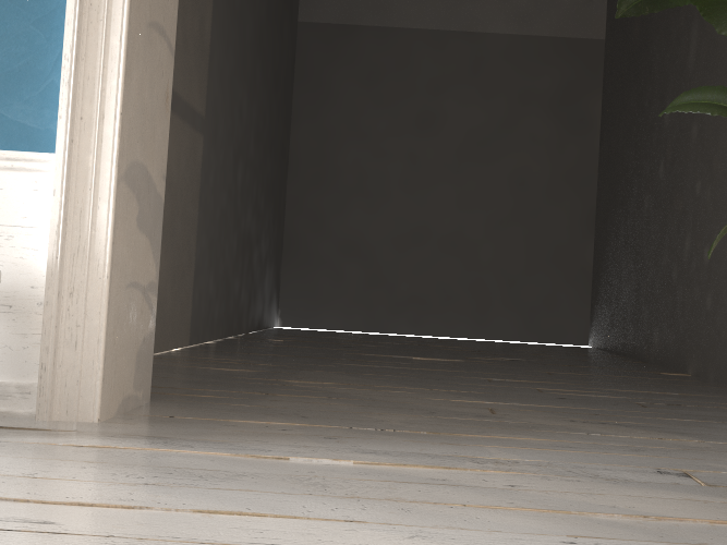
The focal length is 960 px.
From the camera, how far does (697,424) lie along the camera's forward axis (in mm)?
2807

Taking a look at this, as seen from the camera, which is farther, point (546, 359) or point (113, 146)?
point (546, 359)

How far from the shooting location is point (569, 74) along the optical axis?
26.7ft

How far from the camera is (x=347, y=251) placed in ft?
26.9

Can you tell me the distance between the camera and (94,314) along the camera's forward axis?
218cm

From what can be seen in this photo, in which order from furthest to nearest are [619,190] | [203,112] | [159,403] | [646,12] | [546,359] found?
1. [619,190]
2. [546,359]
3. [203,112]
4. [159,403]
5. [646,12]

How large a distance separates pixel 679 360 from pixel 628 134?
7.38 ft

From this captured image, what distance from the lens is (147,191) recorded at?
2.44m

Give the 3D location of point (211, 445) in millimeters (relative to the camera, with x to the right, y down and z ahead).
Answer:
(-302, 345, 1946)

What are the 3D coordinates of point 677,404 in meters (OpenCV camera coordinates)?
(1.11, 0.47, 3.37)

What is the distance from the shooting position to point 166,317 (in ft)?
14.7

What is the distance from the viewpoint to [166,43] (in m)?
2.53

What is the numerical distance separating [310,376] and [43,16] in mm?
1798

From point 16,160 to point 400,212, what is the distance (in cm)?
609

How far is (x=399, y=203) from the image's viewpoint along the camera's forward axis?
8.20m

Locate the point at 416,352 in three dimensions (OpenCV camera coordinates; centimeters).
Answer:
(31, 47, 565)

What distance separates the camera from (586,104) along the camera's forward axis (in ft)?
26.7

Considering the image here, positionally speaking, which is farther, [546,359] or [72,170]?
[546,359]

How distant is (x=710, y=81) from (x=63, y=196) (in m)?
3.91

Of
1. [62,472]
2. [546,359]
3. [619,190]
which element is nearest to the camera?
[62,472]

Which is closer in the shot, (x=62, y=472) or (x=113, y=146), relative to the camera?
(x=62, y=472)

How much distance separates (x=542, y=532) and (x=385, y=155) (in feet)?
22.9

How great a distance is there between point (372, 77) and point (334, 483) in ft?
22.6
